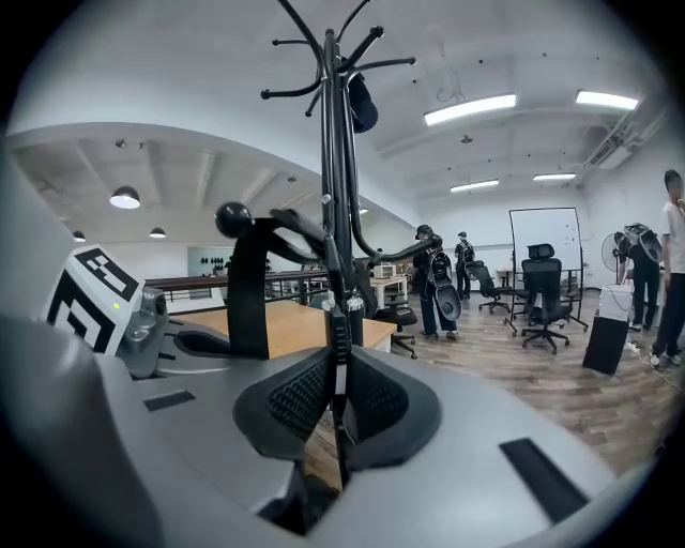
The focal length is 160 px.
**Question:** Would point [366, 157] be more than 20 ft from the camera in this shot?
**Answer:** no

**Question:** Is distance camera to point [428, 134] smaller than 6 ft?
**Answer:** no

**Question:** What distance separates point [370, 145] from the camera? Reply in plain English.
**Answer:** The depth at point [370, 145] is 9.1 ft.

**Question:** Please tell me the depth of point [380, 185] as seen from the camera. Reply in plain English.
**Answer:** In this image, the depth of point [380, 185] is roughly 9.8 ft.

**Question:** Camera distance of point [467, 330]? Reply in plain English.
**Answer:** The estimated depth of point [467, 330] from the camera is 6.7 ft.

